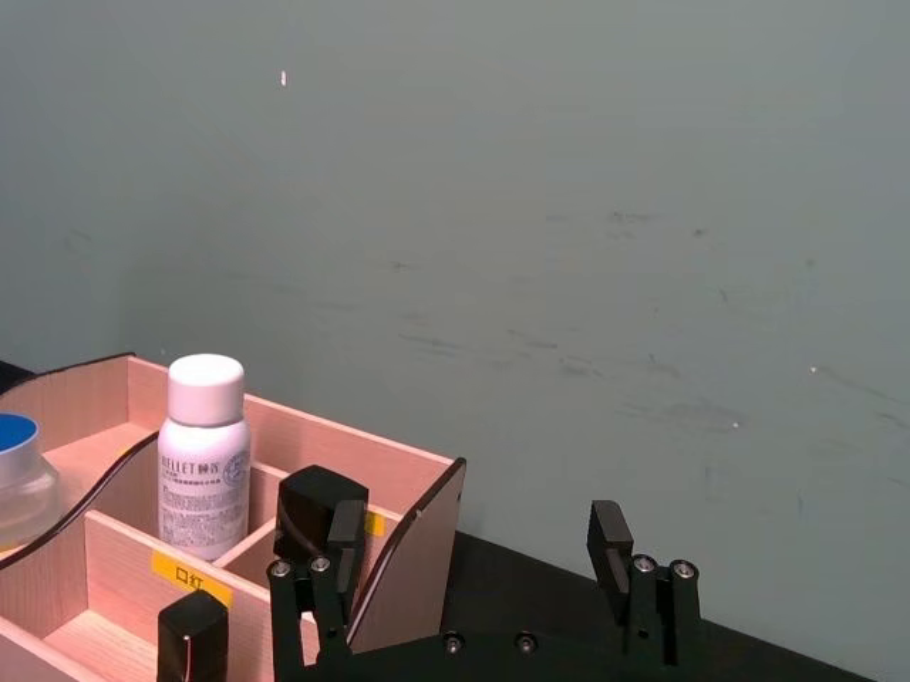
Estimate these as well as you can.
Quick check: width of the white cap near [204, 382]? 3.4 cm
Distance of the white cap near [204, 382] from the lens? 26.7 cm
